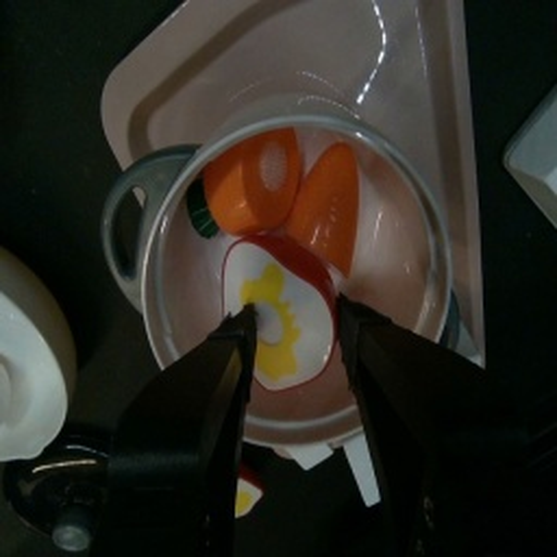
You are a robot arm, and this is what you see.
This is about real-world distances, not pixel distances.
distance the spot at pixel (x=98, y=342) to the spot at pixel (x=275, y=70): 16 centimetres.
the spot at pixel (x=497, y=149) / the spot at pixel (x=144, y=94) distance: 16 centimetres.
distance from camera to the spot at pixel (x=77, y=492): 25 centimetres.
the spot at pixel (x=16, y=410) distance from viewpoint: 21 centimetres.
